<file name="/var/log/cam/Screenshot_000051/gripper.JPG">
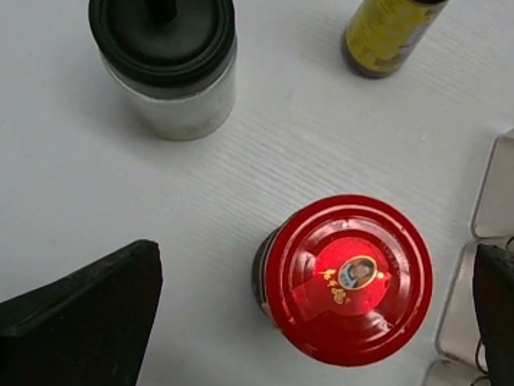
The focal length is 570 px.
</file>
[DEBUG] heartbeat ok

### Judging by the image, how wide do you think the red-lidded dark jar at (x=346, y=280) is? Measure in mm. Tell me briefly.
Something like 65 mm.

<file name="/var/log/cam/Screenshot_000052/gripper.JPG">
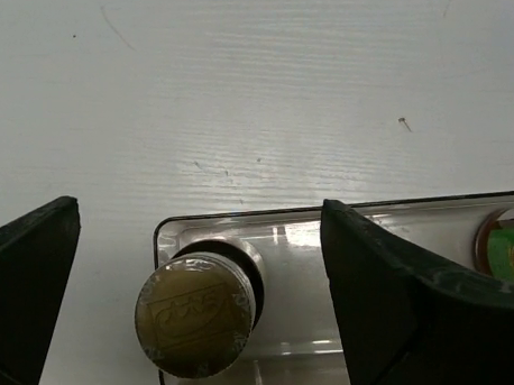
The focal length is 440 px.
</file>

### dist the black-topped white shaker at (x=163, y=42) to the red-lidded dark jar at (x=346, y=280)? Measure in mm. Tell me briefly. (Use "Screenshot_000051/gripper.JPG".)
About 127 mm.

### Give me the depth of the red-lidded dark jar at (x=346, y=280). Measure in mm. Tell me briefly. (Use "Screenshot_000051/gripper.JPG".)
215 mm or so.

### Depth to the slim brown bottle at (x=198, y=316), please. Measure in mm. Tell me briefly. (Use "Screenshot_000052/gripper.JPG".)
Maybe 99 mm.

